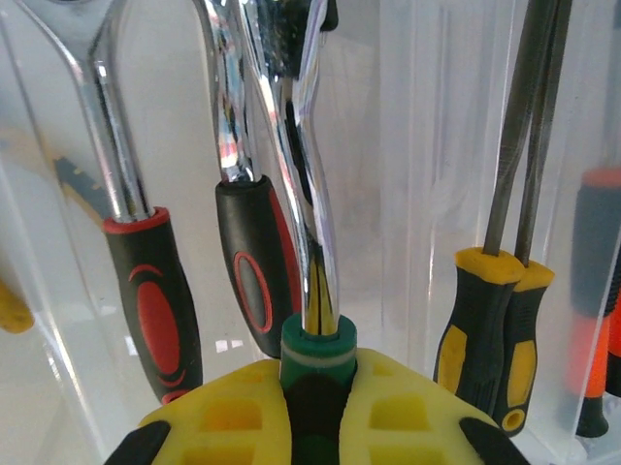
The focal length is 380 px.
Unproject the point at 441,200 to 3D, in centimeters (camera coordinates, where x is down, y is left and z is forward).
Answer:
(-2.0, -8.2, 23.1)

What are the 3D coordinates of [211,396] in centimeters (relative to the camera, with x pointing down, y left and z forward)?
(3.0, 1.7, 7.0)

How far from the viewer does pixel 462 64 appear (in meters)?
0.20

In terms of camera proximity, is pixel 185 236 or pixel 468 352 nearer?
pixel 468 352

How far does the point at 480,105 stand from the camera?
0.22m

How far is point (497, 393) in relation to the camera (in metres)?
0.11

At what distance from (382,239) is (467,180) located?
0.208 ft

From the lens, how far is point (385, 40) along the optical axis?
18.9 cm

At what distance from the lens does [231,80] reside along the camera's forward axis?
0.315ft

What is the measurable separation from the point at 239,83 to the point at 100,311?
15.2 centimetres

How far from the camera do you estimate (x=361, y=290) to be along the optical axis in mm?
237

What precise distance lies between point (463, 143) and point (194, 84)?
0.15 metres

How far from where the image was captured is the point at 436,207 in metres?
0.23

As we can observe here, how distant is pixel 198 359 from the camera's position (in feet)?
0.40

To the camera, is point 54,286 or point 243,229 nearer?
point 243,229

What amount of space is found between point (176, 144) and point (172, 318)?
9.6 cm

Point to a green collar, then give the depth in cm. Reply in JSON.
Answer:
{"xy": [315, 352], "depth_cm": 7.4}
